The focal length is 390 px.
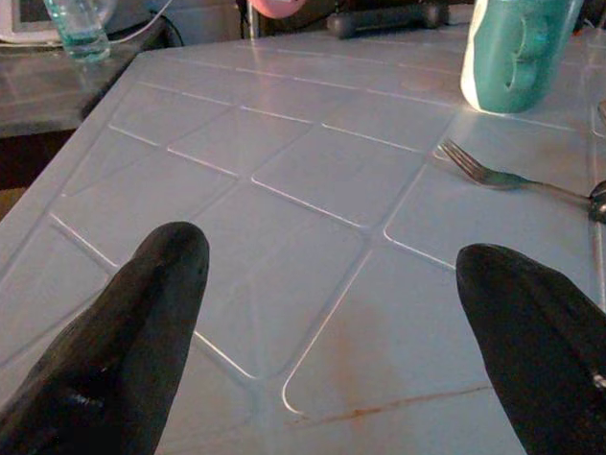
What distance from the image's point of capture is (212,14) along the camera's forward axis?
3.109ft

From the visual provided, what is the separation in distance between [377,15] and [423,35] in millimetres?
80

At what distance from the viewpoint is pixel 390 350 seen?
154mm

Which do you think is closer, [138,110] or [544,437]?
[544,437]

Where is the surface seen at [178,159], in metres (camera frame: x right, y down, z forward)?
(-0.098, -0.054, 0.309)

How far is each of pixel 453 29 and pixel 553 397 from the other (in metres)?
0.693

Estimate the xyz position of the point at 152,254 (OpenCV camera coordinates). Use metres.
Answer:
(-0.031, 0.006, 0.081)

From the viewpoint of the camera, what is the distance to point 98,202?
0.870 feet

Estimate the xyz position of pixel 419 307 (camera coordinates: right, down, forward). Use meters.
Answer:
(0.051, 0.035, 0.170)

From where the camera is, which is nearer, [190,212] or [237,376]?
[237,376]

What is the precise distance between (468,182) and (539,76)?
0.455 feet

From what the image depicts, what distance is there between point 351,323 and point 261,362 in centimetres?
4.1

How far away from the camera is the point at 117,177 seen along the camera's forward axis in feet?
0.966

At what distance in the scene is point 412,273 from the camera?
0.616 ft

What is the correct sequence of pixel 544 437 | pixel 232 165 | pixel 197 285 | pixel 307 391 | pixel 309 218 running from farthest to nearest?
1. pixel 232 165
2. pixel 309 218
3. pixel 307 391
4. pixel 197 285
5. pixel 544 437

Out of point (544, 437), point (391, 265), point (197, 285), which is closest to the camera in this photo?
point (544, 437)

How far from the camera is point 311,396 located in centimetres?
14.1

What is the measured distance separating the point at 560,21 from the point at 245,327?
0.308 m

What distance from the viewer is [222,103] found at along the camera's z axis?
1.354ft

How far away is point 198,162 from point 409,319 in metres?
0.207

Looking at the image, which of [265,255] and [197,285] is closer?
[197,285]

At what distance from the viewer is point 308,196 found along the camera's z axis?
25.0cm

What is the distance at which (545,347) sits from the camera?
0.066m
